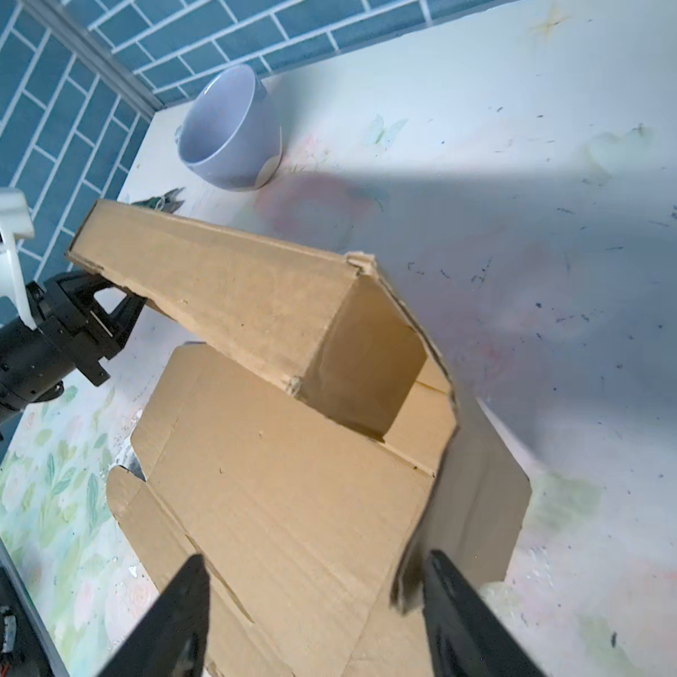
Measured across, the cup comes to 0.13 meters.
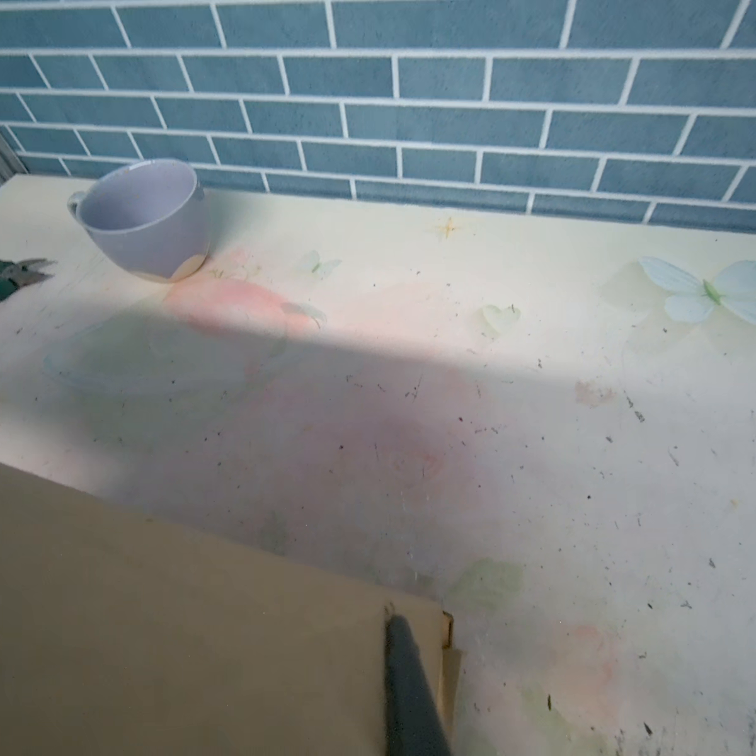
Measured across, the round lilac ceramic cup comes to 0.11 meters.
